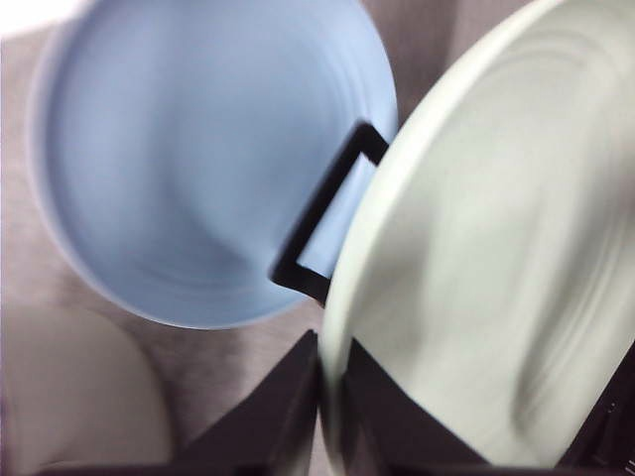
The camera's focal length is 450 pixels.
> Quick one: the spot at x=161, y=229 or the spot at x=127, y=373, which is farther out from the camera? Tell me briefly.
The spot at x=127, y=373 is the more distant one.
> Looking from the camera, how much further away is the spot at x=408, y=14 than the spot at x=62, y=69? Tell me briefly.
Estimated 15.7 centimetres.
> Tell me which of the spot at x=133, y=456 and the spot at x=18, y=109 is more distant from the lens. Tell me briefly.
the spot at x=18, y=109
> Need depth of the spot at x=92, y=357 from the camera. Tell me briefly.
I'd say 30.9 centimetres.
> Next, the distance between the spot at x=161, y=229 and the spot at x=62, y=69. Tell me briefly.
Roughly 9.0 centimetres.
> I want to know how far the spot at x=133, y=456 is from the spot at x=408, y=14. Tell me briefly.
My estimate is 36.0 centimetres.
